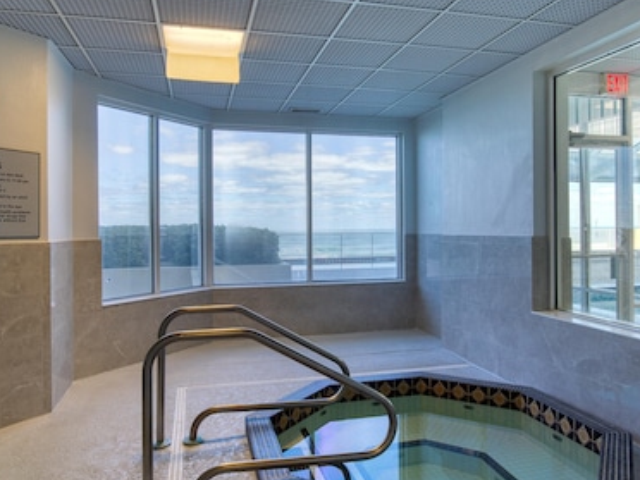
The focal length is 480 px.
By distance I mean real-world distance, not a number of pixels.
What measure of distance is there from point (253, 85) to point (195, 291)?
228cm

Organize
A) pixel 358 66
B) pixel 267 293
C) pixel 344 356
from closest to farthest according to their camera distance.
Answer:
1. pixel 358 66
2. pixel 344 356
3. pixel 267 293

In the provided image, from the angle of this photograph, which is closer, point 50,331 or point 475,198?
point 50,331

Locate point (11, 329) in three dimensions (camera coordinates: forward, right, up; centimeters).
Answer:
(314, -202, -58)

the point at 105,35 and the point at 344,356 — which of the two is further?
the point at 344,356

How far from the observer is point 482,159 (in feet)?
14.7

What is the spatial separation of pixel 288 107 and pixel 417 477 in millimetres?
3911

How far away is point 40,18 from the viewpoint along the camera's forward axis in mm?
2986

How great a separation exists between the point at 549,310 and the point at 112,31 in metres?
3.82

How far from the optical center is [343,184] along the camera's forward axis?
19.8ft

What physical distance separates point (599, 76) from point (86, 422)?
14.2ft

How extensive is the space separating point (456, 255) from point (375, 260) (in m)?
1.42

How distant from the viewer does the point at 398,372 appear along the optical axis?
4195 mm

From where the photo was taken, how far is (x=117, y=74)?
13.7ft

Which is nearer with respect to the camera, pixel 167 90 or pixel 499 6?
pixel 499 6

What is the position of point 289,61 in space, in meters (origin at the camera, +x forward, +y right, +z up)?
(3.88, -0.24, 1.45)

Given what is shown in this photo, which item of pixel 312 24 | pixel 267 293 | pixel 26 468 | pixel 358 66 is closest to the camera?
pixel 26 468

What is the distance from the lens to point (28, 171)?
3.20 metres

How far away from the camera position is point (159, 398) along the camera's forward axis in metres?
2.83

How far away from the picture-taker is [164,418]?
119 inches

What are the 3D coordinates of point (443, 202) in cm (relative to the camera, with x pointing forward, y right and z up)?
(528, 134, 42)

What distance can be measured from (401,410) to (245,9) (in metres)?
3.10

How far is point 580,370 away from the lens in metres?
3.34
